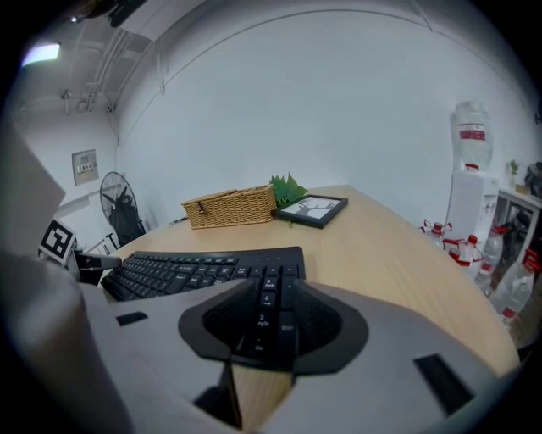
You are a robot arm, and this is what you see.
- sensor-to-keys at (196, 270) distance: 15.3 cm
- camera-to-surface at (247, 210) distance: 34.3 cm
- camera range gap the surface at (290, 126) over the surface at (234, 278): 52.6 cm
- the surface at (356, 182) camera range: 67.1 cm
